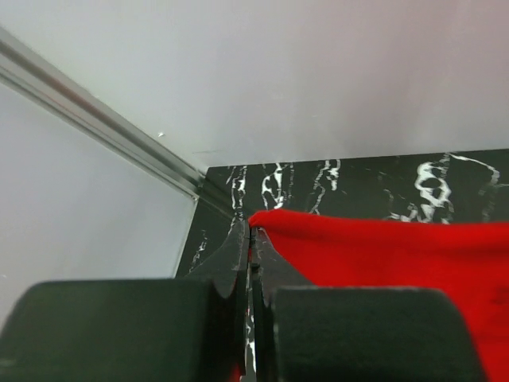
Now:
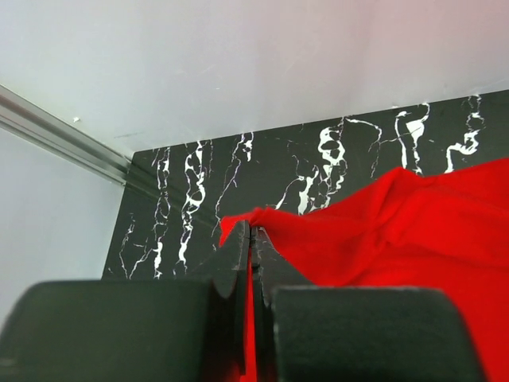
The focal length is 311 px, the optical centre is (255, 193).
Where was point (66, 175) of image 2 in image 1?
[144, 187]
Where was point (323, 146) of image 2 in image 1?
[422, 183]
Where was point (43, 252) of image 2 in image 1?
[119, 262]
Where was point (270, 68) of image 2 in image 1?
[379, 99]
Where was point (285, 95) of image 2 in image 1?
[387, 127]
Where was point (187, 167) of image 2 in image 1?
[264, 189]
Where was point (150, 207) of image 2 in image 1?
[223, 226]
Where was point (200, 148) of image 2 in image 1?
[279, 170]
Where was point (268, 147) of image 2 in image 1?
[356, 178]
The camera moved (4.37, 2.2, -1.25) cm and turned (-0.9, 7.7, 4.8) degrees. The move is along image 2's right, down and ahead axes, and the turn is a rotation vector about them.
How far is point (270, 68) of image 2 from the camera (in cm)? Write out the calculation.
Same point in image 1: (379, 99)
Lens distortion: small
With the camera's turn undone = (379, 99) rotated by (0.9, -7.7, -4.8) degrees = (325, 90)
Parallax in x = 325 - 270 = 55 px
Pixels from centre = 325 - 255 = 70 px
Depth = (focal length × move right - pixels from centre × move ahead) / parallax = (311 × 4.37 - 70 × (-1.25)) / 55 = (1359.07 - (-87.5)) / 55 = 1446.57 / 55 = 26.3 cm
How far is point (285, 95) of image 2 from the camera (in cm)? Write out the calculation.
Same point in image 1: (387, 127)
Lens distortion: small
With the camera's turn undone = (387, 127) rotated by (0.9, -7.7, -4.8) degrees = (335, 116)
Parallax in x = 335 - 285 = 50 px
Pixels from centre = 335 - 255 = 80 px
Depth = (focal length × move right - pixels from centre × move ahead) / parallax = (311 × 4.37 - 80 × (-1.25)) / 50 = (1359.07 - (-100)) / 50 = 1459.07 / 50 = 29.2 cm
